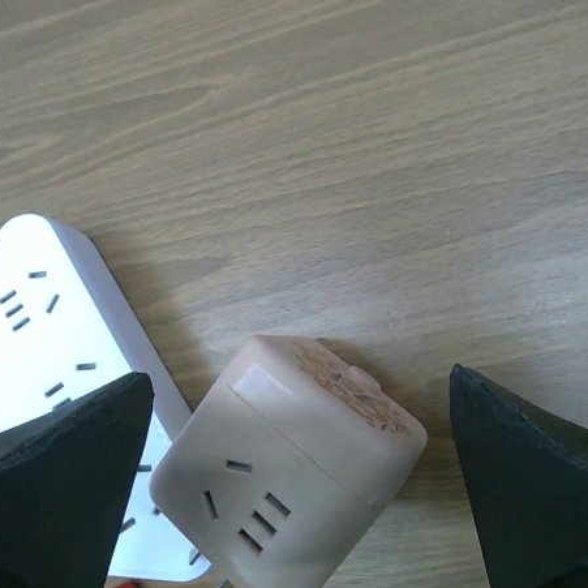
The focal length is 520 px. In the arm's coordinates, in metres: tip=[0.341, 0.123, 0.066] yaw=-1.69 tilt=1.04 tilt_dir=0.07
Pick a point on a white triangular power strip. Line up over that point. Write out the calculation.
White triangular power strip: pixel (46, 331)
Going straight down, the gripper lands at: (298, 383)
Offset right in the picture ~ -0.102 m
Offset up in the picture ~ 0.020 m
Picture right, in the arm's axes = (cos(yaw), sin(yaw)) = (cos(-1.69), sin(-1.69)) = (-0.119, -0.993)
Picture up, in the arm's axes = (-sin(yaw), cos(yaw)) = (0.993, -0.119)
Move = offset right * picture right + offset up * picture up = -0.102 * (-0.119, -0.993) + 0.020 * (0.993, -0.119) = (0.032, 0.099) m
Target = tip + move = (0.341, 0.123) + (0.032, 0.099) = (0.373, 0.222) m
Length of the move = sqrt(0.032**2 + 0.099**2) = 0.104 m
Already lined up (within 0.02 m)? 0.104 >= 0.02, so no
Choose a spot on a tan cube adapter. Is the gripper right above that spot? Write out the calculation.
Tan cube adapter: pixel (295, 450)
Going straight down, the gripper lands at: (298, 383)
Offset right in the picture ~ 0.005 m
Offset up in the picture ~ -0.018 m
Picture right, in the arm's axes = (cos(yaw), sin(yaw)) = (cos(-1.69), sin(-1.69)) = (-0.119, -0.993)
Picture up, in the arm's axes = (-sin(yaw), cos(yaw)) = (0.993, -0.119)
Move = offset right * picture right + offset up * picture up = 0.005 * (-0.119, -0.993) + (-0.018) * (0.993, -0.119) = (-0.018, -0.003) m
Target = tip + move = (0.341, 0.123) + (-0.018, -0.003) = (0.323, 0.120) m
Length of the move = sqrt((-0.018)**2 + (-0.003)**2) = 0.018 m
Lined up (within 0.02 m)? 0.018 < 0.02, so yes
